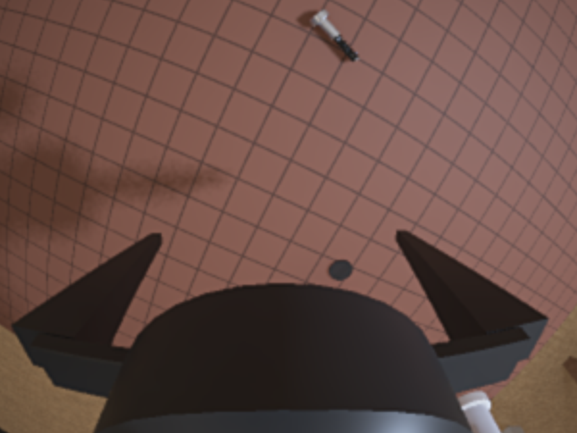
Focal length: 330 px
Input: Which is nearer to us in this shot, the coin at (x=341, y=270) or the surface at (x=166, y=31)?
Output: surface at (x=166, y=31)
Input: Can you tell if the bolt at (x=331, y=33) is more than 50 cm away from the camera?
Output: no
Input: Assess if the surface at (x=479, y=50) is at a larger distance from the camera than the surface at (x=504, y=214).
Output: no
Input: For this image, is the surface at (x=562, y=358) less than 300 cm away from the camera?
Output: yes
